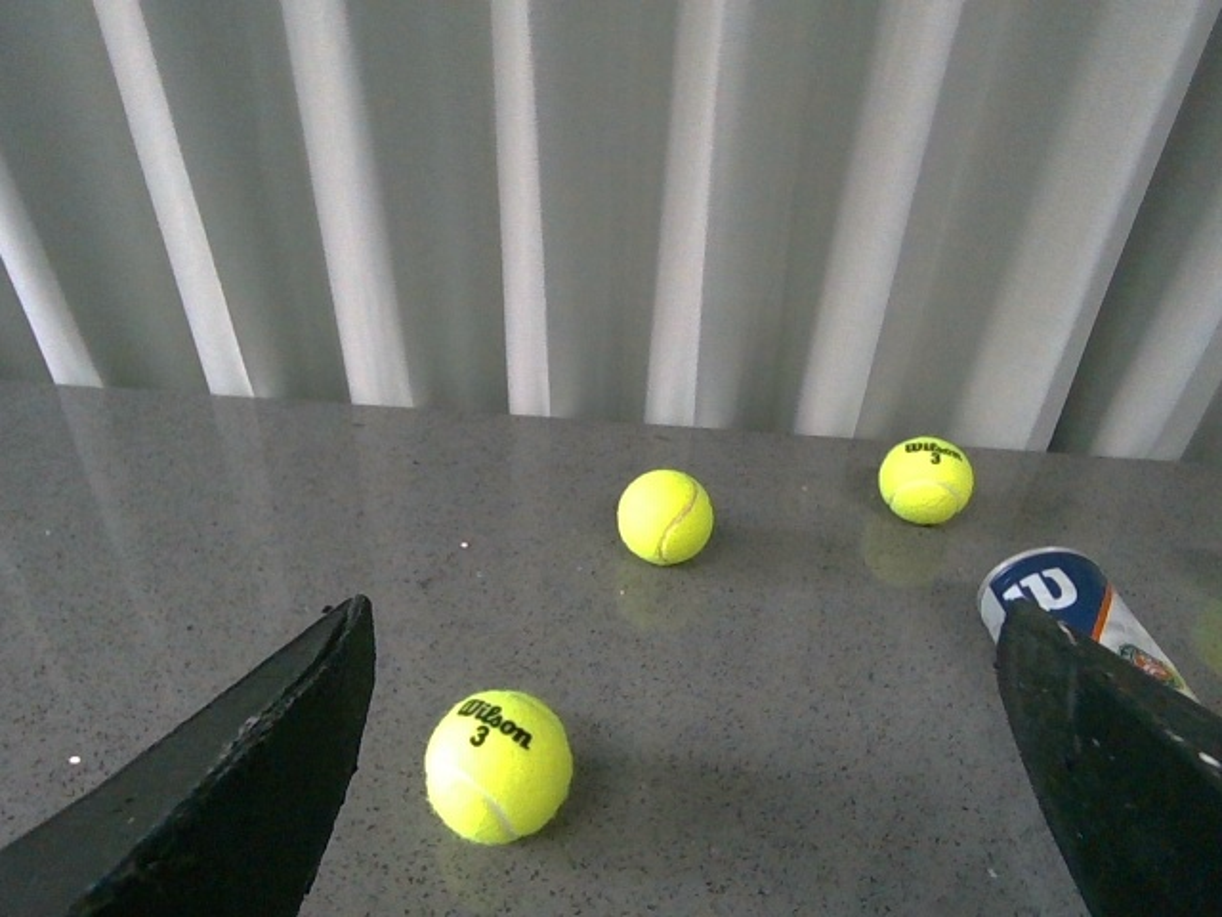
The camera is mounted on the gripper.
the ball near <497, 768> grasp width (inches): 2.6
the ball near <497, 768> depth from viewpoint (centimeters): 32.7
